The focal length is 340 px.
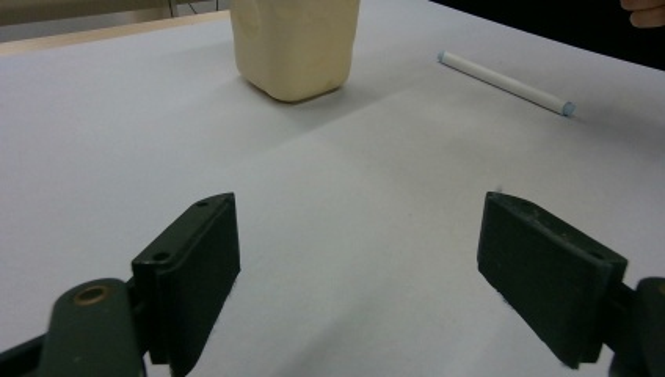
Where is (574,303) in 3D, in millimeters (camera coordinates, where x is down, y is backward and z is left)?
(23, -68, -49)

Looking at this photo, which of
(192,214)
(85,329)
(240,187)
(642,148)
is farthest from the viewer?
(642,148)

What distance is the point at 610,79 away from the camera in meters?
0.400

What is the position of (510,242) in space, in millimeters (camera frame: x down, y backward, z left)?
(14, -85, -45)

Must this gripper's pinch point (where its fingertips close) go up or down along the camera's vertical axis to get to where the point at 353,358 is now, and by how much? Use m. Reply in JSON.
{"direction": "down", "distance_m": 0.063}

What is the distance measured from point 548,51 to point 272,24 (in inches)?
15.93

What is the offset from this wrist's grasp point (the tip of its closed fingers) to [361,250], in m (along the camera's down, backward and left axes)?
(0.025, -0.068, -0.006)

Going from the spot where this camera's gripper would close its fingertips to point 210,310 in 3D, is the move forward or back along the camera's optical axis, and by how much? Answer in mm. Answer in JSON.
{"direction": "back", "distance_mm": 34}

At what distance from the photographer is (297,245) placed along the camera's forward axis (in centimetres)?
18.0

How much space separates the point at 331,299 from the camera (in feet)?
0.522

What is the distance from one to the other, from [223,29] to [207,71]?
0.119m

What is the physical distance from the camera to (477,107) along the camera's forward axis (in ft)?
1.035

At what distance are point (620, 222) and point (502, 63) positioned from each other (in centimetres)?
25.2

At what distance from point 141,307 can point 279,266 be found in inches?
4.22

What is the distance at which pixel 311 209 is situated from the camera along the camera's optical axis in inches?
7.87

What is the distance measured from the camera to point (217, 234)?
84mm

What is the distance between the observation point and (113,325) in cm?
5.4

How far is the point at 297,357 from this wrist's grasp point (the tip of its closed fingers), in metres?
0.070

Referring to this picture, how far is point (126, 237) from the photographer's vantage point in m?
0.173

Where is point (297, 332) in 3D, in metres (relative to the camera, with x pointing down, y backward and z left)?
(0.061, -0.146, 0.015)

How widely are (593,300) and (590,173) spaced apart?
0.240m

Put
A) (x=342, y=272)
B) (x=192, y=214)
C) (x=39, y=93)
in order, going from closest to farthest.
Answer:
(x=192, y=214)
(x=342, y=272)
(x=39, y=93)

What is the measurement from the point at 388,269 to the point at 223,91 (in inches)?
8.32

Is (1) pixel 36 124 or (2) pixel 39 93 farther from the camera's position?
(2) pixel 39 93

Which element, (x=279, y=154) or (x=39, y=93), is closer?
(x=279, y=154)

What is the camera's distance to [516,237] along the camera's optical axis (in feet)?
0.272

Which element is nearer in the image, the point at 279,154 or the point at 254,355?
the point at 254,355
